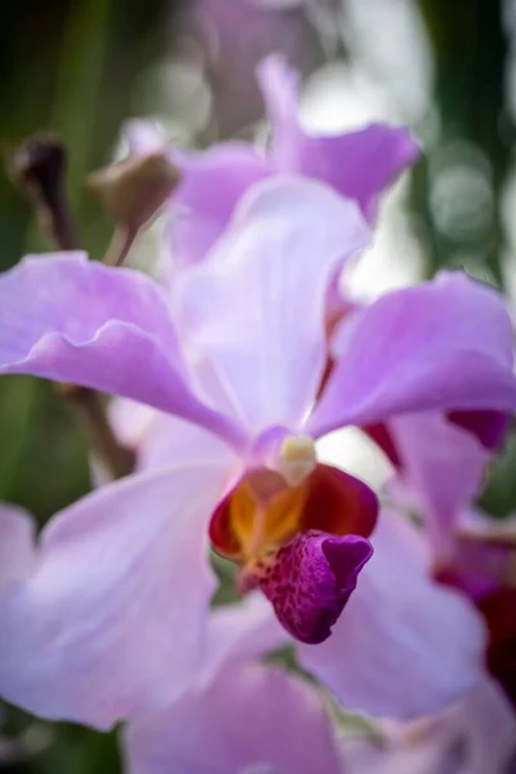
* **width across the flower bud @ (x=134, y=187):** 1.3 centimetres
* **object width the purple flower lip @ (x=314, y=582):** 1.4 centimetres
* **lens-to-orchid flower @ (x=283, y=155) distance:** 26.0 centimetres
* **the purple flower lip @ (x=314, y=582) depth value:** 21.0 centimetres
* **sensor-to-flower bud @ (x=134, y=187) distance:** 25.6 centimetres
